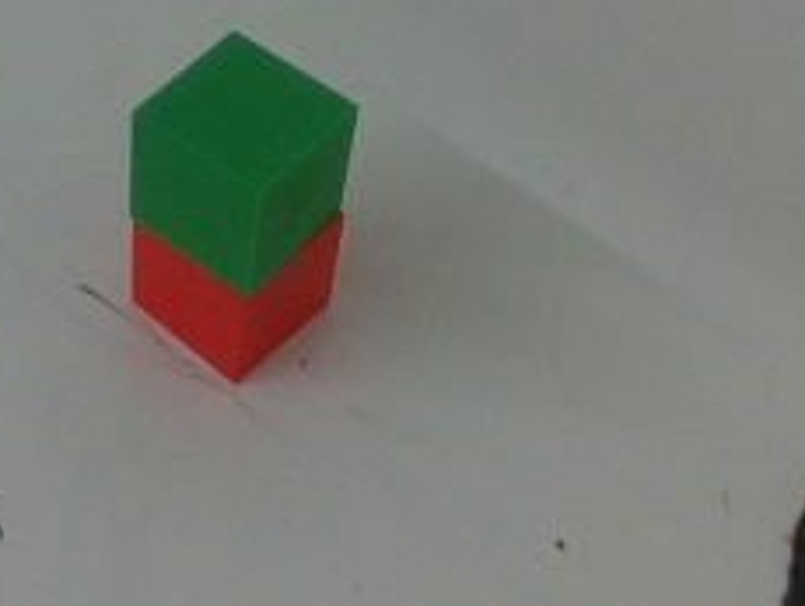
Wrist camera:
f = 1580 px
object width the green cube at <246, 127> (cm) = 7.0
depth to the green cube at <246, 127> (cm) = 47.1
